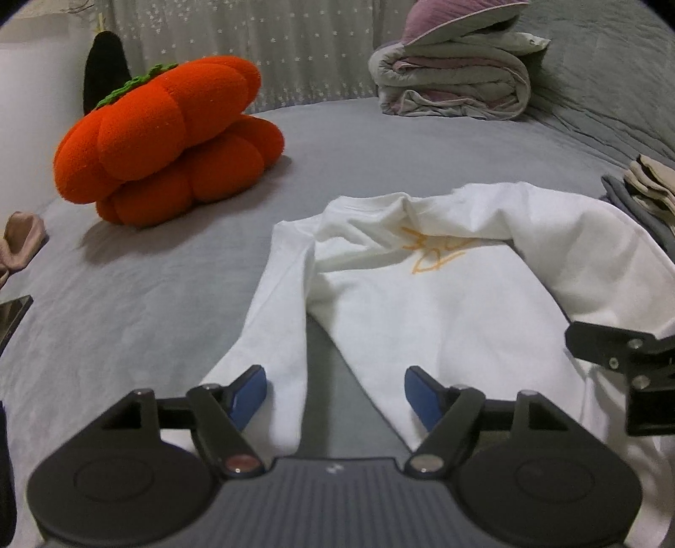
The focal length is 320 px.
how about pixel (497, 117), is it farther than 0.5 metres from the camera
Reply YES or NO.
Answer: YES
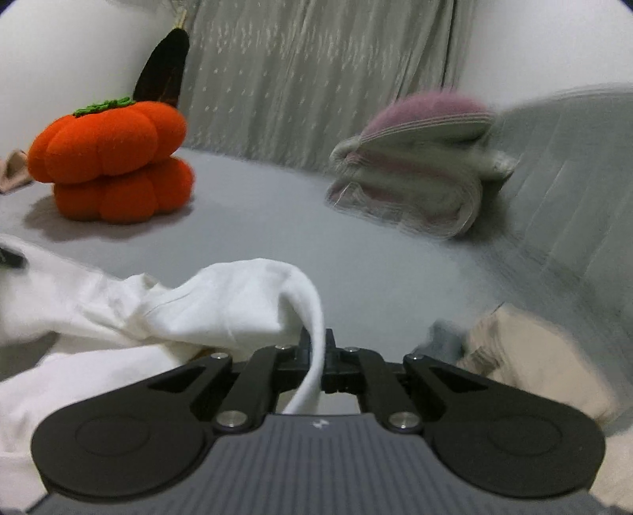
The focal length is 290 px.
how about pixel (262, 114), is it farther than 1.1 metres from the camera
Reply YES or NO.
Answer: YES
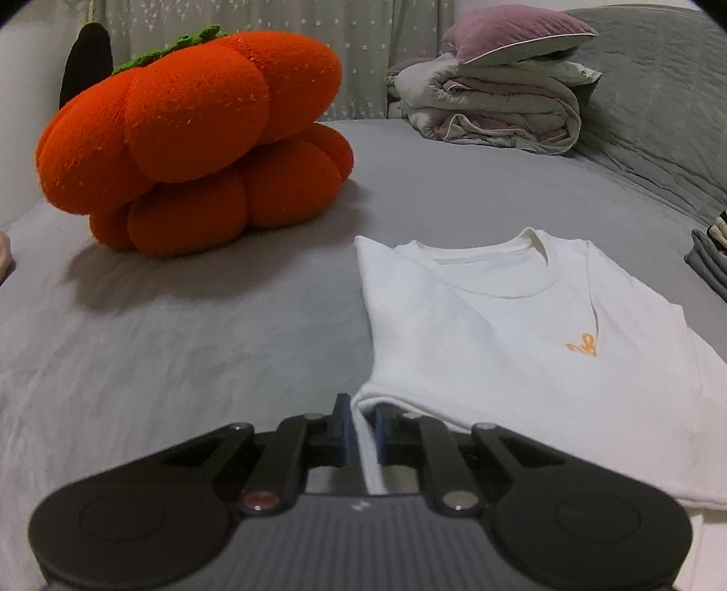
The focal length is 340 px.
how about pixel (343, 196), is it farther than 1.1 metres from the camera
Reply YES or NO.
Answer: NO
